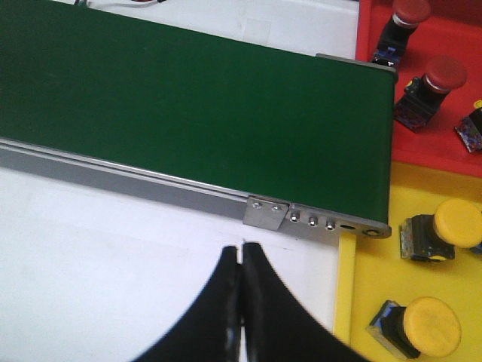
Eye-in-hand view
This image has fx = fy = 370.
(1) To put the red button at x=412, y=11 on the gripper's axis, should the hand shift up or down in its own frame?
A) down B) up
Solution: B
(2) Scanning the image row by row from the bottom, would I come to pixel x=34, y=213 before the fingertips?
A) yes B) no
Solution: B
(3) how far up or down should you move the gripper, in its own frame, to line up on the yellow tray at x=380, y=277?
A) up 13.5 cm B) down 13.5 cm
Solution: B
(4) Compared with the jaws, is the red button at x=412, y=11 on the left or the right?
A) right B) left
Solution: A
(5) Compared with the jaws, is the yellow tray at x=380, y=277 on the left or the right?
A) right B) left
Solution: A
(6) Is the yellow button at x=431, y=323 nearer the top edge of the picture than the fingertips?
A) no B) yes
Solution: A
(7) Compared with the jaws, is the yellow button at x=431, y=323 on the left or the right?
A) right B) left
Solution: A
